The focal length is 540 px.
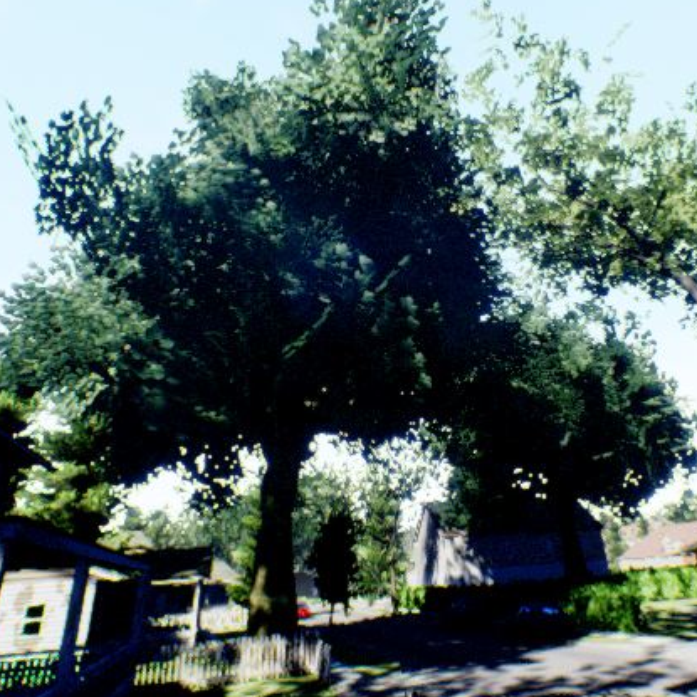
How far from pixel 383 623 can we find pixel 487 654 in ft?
76.1

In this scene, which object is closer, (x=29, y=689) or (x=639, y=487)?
(x=29, y=689)

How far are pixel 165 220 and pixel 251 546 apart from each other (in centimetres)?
5271

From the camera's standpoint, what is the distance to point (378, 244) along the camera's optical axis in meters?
22.3

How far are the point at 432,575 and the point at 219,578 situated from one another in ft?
80.0

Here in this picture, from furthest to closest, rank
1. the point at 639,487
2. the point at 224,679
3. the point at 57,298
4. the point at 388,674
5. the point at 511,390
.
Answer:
the point at 639,487, the point at 511,390, the point at 57,298, the point at 224,679, the point at 388,674

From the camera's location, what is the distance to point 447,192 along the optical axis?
71.4ft

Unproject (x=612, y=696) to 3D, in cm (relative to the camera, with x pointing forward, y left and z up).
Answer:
(1551, -760, -983)

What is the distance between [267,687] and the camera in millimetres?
22435

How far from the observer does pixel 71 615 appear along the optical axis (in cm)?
1172

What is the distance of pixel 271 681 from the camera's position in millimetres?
23904

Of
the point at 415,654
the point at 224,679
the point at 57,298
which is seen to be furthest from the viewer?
the point at 415,654

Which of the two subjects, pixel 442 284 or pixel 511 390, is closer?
pixel 442 284

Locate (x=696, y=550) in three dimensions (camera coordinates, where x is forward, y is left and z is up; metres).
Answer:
(36.59, -24.55, -14.03)

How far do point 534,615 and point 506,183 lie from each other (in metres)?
22.5

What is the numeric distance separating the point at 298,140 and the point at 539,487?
45915mm

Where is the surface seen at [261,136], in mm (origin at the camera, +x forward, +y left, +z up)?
(19634, 3140, 7886)

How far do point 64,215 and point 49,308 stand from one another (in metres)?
7.77

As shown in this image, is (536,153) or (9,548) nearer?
(9,548)

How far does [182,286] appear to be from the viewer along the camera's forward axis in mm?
23012

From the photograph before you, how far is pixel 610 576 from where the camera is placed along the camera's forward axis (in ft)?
155

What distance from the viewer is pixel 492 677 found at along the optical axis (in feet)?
65.0

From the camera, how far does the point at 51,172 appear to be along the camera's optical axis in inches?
729
